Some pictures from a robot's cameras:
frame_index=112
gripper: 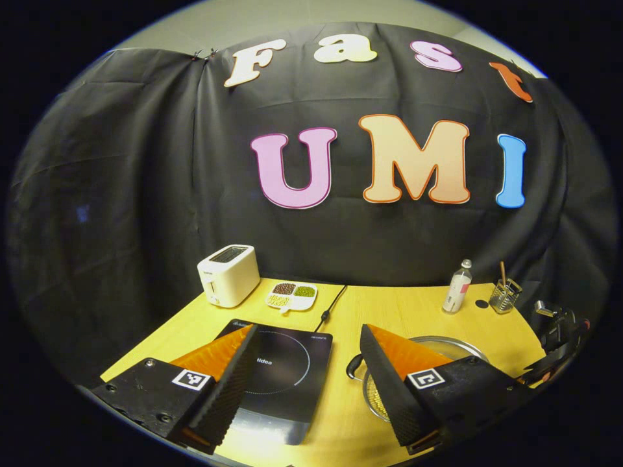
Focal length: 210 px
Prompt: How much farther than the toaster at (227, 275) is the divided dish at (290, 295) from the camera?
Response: ~0.089 m

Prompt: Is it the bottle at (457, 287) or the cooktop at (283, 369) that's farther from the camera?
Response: the bottle

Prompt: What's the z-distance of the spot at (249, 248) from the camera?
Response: ~0.659 m

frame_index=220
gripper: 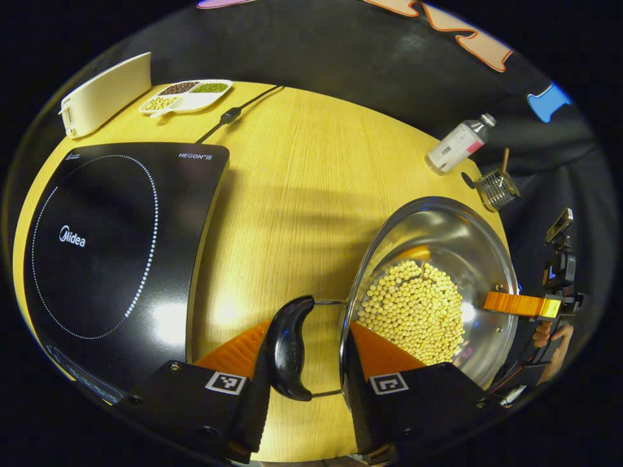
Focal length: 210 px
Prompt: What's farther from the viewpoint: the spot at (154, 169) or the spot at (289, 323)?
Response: the spot at (154, 169)

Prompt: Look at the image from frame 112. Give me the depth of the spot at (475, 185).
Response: ~0.490 m

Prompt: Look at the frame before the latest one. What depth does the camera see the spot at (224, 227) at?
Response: ~0.744 m

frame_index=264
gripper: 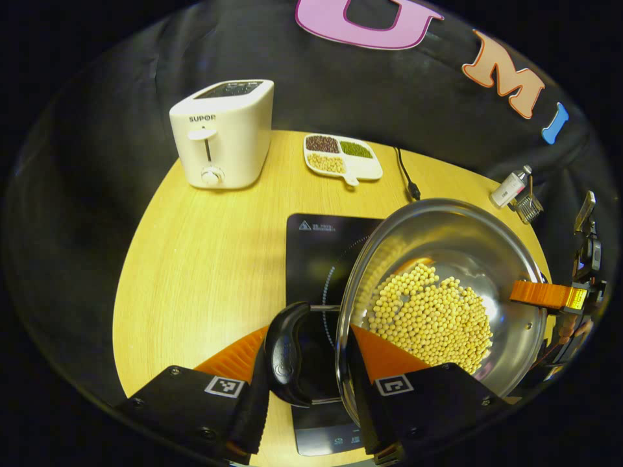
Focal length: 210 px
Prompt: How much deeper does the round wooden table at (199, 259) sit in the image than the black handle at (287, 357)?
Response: ~0.135 m

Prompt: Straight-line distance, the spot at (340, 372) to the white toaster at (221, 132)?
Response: ~0.276 m

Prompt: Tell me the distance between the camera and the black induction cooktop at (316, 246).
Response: ~0.225 m

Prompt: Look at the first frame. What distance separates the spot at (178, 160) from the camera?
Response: ~0.640 m

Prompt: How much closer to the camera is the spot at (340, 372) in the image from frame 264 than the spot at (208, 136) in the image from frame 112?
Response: 0.563 m

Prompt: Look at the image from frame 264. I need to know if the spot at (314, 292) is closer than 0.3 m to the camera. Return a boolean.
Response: true

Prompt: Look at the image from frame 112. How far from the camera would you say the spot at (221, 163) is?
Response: ~0.677 m

